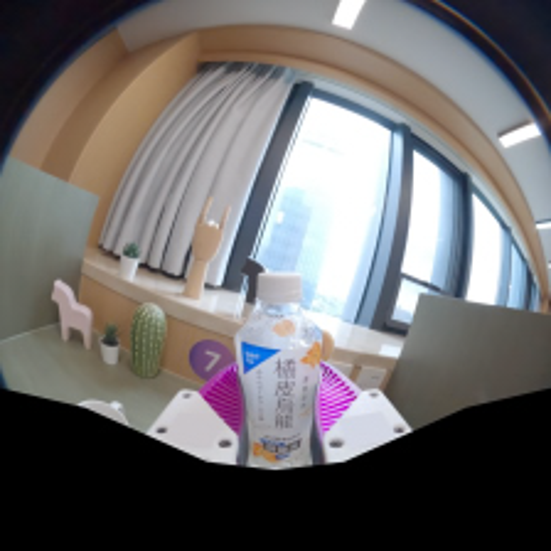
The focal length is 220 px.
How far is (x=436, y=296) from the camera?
0.427 meters

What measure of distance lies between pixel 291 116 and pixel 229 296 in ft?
3.402

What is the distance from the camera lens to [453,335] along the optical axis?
332 millimetres

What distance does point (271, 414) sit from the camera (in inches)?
4.09

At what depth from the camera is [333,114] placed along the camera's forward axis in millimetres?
1107

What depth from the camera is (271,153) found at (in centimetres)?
98.3

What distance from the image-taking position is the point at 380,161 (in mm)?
1164

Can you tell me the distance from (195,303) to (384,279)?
3.121 feet

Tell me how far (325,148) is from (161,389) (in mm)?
1382

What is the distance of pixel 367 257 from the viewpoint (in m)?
1.175

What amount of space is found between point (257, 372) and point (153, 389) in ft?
1.454

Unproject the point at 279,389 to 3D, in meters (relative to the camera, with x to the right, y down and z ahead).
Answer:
(0.002, 0.060, 0.101)

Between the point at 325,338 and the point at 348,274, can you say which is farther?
the point at 348,274

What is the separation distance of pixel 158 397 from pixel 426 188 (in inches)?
71.00

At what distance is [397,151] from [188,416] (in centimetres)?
160.4

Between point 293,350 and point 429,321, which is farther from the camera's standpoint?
point 429,321

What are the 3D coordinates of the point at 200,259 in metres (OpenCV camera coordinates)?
(-0.209, -0.042, 0.569)

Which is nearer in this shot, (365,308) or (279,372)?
(279,372)

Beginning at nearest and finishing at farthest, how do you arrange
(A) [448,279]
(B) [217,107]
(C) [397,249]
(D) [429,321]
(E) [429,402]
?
(E) [429,402]
(D) [429,321]
(B) [217,107]
(C) [397,249]
(A) [448,279]

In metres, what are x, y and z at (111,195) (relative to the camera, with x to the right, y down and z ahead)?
(-0.790, -0.381, 0.748)

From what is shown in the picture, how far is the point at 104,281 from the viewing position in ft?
1.517

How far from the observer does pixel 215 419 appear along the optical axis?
0.077 meters

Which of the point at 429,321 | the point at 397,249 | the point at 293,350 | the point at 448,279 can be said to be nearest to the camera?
the point at 293,350
